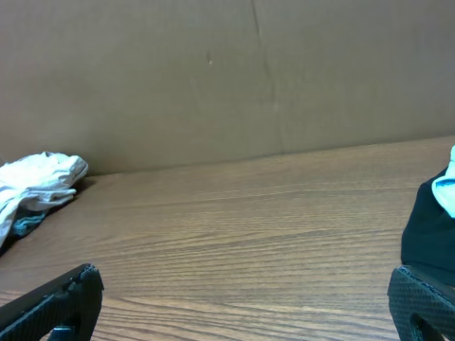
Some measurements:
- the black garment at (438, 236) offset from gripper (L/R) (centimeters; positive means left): -20.0
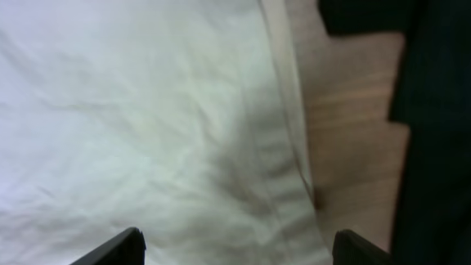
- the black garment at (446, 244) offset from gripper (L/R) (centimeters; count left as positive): -16.1
